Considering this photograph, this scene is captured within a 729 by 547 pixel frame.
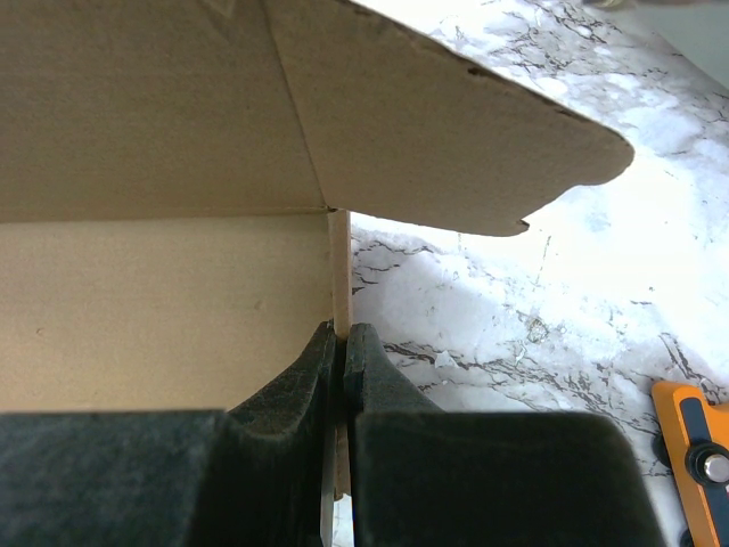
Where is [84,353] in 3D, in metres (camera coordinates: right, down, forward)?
(-0.119, 0.033, 0.187)

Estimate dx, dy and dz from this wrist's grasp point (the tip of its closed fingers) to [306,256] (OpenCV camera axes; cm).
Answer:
(-1.7, -2.6, 2.9)

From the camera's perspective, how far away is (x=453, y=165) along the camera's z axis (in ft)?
0.313

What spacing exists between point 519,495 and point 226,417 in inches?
0.87

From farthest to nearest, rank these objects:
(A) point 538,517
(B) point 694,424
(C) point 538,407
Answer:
(C) point 538,407, (B) point 694,424, (A) point 538,517

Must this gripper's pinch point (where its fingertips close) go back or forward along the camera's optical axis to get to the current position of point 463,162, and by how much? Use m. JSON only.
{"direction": "back", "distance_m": 0.056}

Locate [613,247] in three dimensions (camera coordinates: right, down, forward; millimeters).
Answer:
(108, -12, 195)

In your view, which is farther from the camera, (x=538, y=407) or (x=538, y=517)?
(x=538, y=407)

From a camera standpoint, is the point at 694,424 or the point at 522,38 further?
the point at 522,38

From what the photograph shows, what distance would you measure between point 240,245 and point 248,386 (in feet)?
0.190

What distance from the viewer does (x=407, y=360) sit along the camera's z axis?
0.687 ft

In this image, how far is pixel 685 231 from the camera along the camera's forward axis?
190 mm

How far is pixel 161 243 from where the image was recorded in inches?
7.08

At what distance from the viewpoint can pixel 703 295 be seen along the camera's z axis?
18.7cm

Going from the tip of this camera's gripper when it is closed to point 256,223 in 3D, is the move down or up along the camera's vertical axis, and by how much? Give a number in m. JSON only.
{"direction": "up", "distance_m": 0.039}

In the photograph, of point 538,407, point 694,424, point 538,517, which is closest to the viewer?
point 538,517

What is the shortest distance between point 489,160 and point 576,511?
7.3 cm

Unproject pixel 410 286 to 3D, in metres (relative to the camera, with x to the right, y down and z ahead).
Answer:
(0.021, 0.005, 0.212)

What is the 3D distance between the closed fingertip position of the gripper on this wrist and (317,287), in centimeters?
3.5

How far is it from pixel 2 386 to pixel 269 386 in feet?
0.562

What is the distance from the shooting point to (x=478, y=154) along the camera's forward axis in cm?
8.9

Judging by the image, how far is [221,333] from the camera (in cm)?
18.3

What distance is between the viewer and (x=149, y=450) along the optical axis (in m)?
0.032

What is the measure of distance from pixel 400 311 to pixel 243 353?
7.4 cm

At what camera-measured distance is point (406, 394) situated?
8.6 centimetres

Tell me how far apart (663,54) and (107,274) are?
25.8 centimetres

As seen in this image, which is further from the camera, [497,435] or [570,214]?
[570,214]
